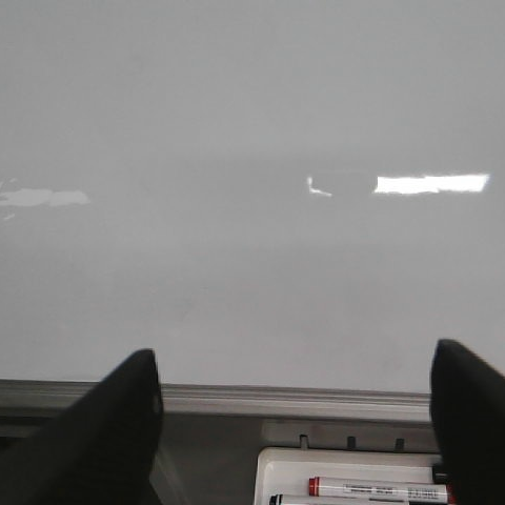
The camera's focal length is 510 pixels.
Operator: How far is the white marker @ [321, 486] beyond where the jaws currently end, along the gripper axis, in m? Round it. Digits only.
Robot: 0.23
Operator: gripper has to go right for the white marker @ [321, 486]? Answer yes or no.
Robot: yes
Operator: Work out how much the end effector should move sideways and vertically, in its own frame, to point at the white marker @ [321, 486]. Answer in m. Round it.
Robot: right: 0.02 / down: 0.27
